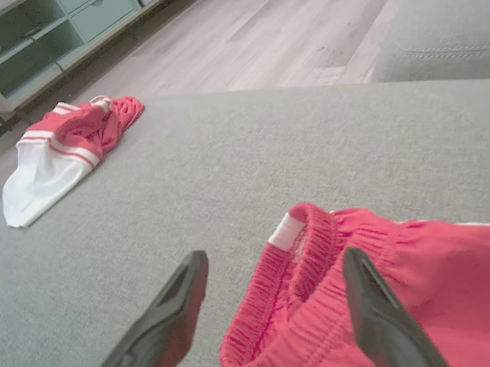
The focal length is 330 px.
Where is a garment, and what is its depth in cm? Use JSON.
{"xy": [62, 147], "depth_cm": 39.2}
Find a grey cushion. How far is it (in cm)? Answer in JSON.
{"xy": [468, 150], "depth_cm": 22.6}
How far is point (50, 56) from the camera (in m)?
1.76
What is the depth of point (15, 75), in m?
1.65
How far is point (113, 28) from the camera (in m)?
1.88
